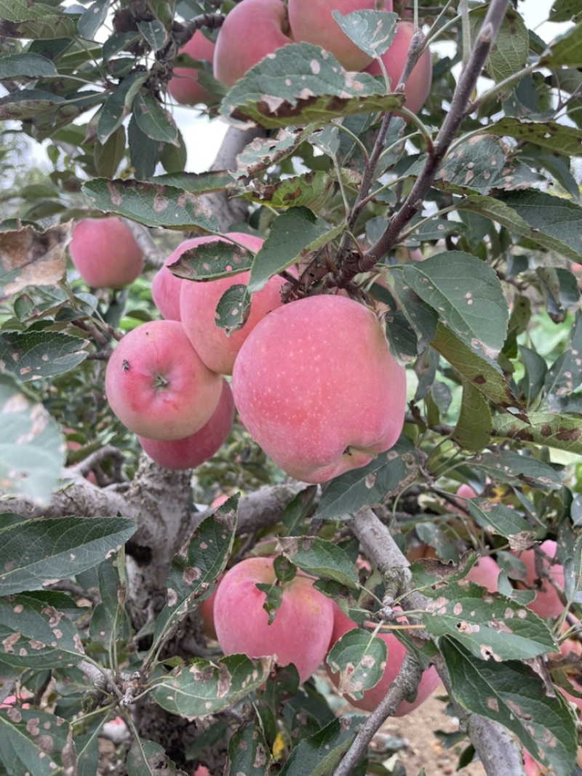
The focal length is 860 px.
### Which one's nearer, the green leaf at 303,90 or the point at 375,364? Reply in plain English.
Of the two, the green leaf at 303,90 and the point at 375,364, the one nearest the camera is the green leaf at 303,90.

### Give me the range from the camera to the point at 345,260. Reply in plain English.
The point at 345,260 appears at a camera distance of 558 millimeters.

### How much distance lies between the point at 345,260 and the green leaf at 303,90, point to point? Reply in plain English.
The straight-line distance between the point at 345,260 and the green leaf at 303,90 is 163 millimeters.

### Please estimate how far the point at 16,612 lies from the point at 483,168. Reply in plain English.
The distance separating the point at 16,612 and the point at 483,168 is roughly 389 millimeters.

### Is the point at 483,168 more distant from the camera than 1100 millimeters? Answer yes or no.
no

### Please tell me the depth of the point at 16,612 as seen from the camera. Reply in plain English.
The range from the camera to the point at 16,612 is 527 millimeters.

